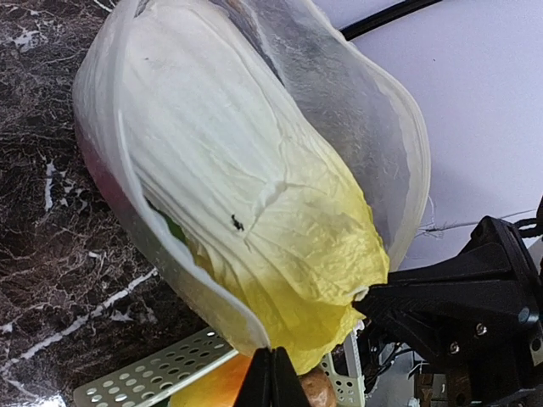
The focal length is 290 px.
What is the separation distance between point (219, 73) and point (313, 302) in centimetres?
10.4

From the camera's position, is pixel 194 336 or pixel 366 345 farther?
pixel 366 345

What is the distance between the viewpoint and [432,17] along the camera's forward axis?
1.905 feet

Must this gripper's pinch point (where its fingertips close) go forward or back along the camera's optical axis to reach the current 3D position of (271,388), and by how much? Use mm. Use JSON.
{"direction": "back", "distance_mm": 21}

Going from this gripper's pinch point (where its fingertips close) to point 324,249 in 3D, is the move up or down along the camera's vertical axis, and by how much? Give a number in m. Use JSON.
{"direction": "up", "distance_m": 0.035}

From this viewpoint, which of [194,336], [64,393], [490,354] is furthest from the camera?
[194,336]

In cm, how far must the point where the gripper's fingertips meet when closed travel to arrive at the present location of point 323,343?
3.3

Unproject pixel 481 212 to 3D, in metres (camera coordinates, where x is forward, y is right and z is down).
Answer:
(0.583, 0.539, 0.019)

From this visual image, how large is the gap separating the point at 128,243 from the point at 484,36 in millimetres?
859

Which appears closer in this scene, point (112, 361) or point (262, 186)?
point (262, 186)

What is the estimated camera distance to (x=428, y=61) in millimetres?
619

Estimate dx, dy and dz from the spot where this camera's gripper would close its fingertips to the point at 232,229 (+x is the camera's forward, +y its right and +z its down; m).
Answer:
(0.021, -0.015, -0.044)

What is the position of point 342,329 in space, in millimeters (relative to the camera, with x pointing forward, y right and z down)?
(117, 34, 55)

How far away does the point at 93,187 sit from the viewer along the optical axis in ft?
0.701

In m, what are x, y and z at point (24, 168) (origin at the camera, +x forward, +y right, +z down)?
(0.171, -0.186, -0.028)

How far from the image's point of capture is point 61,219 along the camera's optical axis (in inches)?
7.45

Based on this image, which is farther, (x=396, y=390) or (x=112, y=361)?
(x=396, y=390)

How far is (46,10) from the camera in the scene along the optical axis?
184 mm

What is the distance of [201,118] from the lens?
111mm

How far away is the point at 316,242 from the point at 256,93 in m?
0.069

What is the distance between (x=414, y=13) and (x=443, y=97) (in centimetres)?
25.8

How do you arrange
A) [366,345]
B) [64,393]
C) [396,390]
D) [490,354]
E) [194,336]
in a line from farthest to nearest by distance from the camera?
[396,390] → [366,345] → [194,336] → [64,393] → [490,354]

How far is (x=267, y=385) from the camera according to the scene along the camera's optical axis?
70mm

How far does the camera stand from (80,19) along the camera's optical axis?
21.2 cm

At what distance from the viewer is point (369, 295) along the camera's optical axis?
11.6 centimetres

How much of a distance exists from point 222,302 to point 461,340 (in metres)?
0.118

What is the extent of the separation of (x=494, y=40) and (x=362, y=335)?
0.768 meters
